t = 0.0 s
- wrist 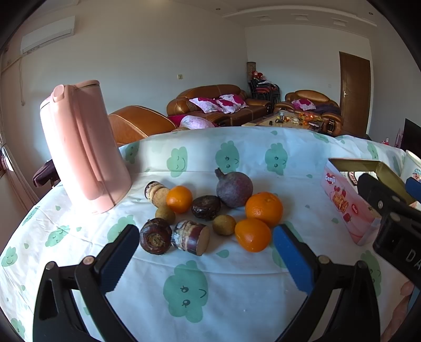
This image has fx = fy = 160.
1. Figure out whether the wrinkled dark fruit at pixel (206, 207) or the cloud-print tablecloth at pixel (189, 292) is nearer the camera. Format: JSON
{"value": "cloud-print tablecloth"}
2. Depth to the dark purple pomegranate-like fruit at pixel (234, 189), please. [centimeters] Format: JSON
{"value_cm": 19.6}
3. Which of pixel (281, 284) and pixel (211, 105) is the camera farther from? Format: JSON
{"value": "pixel (211, 105)"}
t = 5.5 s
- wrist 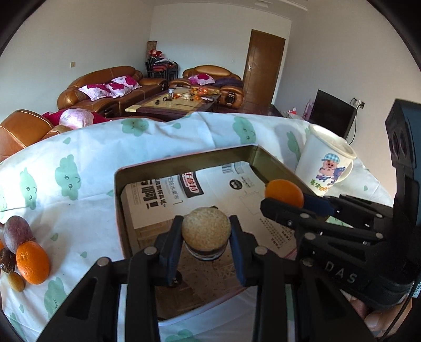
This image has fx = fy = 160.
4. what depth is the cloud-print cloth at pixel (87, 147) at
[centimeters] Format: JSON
{"value_cm": 16.9}
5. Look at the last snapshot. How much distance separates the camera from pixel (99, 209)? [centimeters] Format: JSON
{"value_cm": 16.2}
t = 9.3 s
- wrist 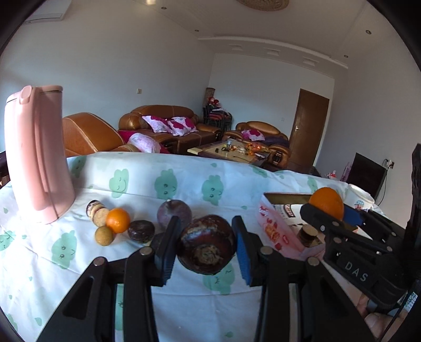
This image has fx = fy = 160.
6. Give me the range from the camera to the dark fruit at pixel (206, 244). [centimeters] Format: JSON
{"value_cm": 8.8}
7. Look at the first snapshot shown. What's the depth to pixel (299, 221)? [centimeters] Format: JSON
{"value_cm": 17.6}
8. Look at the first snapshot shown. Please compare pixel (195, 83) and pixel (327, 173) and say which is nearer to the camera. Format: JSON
{"value": "pixel (327, 173)"}
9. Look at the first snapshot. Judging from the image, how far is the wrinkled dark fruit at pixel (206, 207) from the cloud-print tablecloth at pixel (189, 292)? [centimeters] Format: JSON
{"value_cm": 10.0}
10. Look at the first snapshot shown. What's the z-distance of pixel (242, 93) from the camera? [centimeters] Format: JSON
{"value_cm": 324.7}
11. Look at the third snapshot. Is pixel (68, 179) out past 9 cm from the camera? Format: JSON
{"value": true}
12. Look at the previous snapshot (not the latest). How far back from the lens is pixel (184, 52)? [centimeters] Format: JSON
{"value_cm": 309.3}
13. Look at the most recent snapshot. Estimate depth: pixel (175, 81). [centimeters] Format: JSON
{"value_cm": 298.7}
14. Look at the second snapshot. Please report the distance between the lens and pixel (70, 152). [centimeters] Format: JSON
{"value_cm": 16.1}
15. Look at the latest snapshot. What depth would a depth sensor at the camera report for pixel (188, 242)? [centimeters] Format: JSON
{"value_cm": 9.0}
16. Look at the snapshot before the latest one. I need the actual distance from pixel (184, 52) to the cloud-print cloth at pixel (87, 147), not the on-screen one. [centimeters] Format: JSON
{"value_cm": 432.7}
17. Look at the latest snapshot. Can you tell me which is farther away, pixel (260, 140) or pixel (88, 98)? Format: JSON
{"value": "pixel (260, 140)"}
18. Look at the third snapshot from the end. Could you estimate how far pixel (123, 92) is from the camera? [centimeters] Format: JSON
{"value_cm": 179.4}
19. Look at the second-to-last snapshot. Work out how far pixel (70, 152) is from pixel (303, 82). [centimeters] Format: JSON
{"value_cm": 343.9}
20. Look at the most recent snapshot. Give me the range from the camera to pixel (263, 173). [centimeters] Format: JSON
{"value_cm": 34.9}
